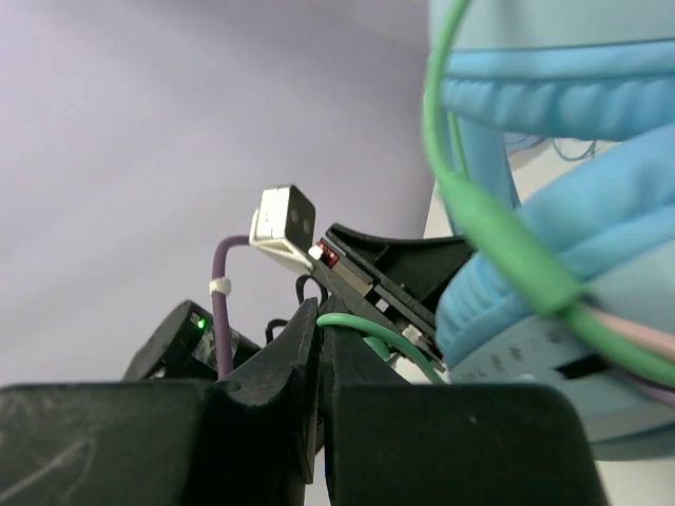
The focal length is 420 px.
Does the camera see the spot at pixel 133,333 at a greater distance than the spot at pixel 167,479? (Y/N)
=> Y.
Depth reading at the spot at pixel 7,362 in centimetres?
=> 56.2
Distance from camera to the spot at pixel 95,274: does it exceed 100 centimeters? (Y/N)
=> N.
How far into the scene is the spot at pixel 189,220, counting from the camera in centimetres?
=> 65.5
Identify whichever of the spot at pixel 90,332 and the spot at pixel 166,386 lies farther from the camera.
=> spot at pixel 90,332
